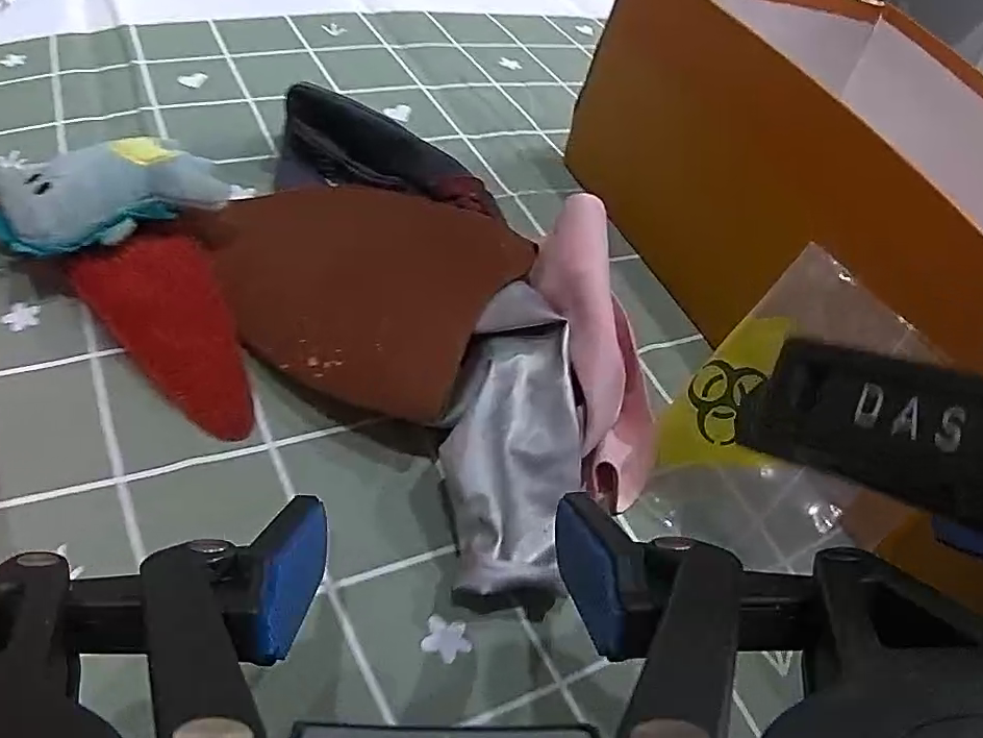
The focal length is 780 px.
Suppose a fan blew on the orange box at (750, 118) from the side that faces the centre of the picture. Which way would it get pushed, left or right? -> right
Because of the orange box at (750, 118), which side of the frame is the risky lane, left or right? -> right
